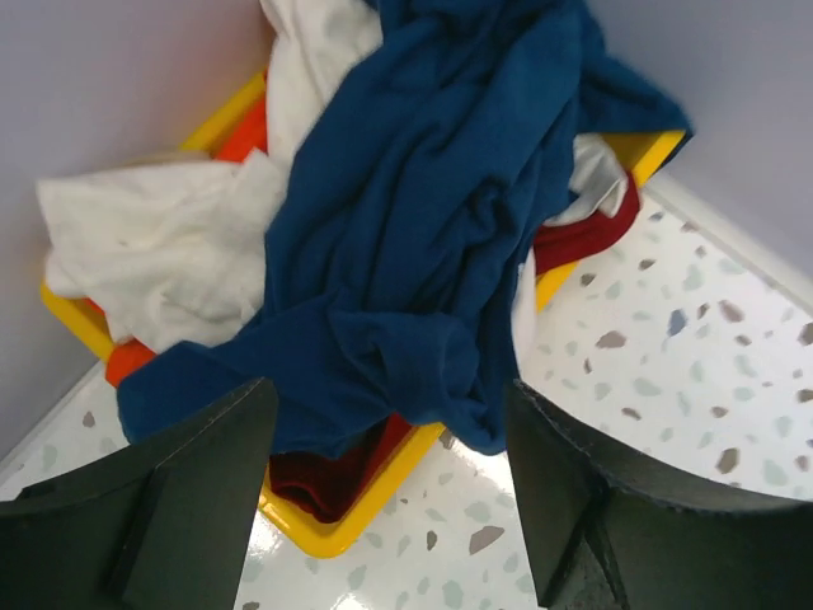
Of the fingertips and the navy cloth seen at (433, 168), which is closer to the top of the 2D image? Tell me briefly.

The navy cloth seen at (433, 168) is nearer the top of the 2D image than the fingertips.

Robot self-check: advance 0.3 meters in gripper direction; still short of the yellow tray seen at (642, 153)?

no

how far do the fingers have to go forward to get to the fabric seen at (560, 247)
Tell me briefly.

Roughly 0.152 meters.

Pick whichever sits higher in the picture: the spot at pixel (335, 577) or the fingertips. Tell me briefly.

In the picture, the fingertips appear higher than the spot at pixel (335, 577).

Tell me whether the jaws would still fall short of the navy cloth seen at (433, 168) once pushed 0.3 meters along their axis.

no

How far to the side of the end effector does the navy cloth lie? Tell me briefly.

0.018 meters to the right, approximately.

